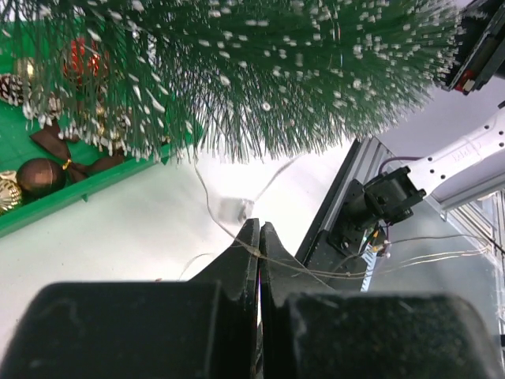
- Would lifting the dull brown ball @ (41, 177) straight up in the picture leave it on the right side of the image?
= no
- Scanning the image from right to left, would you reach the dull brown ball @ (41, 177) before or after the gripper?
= after
